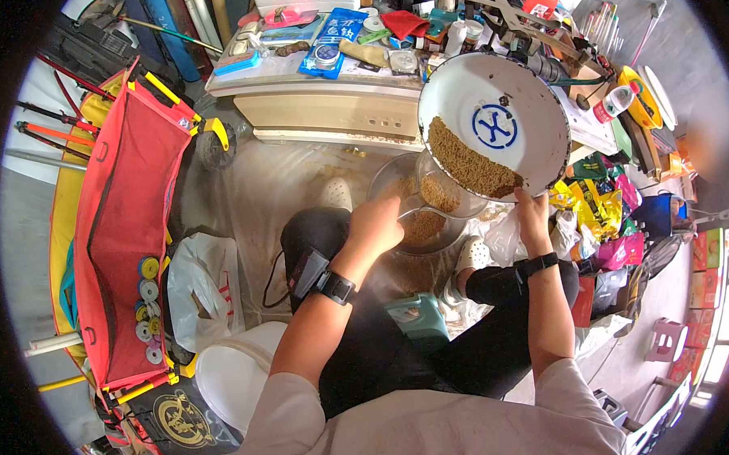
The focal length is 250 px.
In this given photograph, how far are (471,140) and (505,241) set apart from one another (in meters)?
0.192

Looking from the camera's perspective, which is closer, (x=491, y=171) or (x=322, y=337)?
(x=322, y=337)

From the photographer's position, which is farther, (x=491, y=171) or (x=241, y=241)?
(x=241, y=241)

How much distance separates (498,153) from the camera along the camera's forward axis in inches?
15.08

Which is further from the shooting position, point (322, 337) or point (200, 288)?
point (200, 288)

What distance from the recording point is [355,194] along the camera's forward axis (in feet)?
2.992

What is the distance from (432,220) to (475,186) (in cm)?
43.0

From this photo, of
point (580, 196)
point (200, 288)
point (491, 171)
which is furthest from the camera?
point (580, 196)

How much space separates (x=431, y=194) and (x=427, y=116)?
18.1 centimetres

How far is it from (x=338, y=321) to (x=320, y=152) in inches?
28.72

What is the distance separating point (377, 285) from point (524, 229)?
58.2 cm

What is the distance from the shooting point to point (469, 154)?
0.422 meters

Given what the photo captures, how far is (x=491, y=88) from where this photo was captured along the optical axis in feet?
1.016

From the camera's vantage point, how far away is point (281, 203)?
0.902m

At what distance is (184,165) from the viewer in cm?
93.6

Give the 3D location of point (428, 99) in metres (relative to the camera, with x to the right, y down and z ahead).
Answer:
(0.111, -0.227, 0.384)

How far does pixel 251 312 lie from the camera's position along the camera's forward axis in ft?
2.744

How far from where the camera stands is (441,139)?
43.5 cm

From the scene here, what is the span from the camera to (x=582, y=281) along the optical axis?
0.687 metres

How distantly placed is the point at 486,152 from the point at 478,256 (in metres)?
0.493

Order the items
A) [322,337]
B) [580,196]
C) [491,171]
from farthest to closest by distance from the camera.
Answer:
1. [580,196]
2. [491,171]
3. [322,337]

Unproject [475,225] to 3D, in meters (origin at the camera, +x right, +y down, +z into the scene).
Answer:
(0.408, -0.005, 0.850)

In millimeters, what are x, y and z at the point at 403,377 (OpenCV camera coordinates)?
(67, 277, 389)
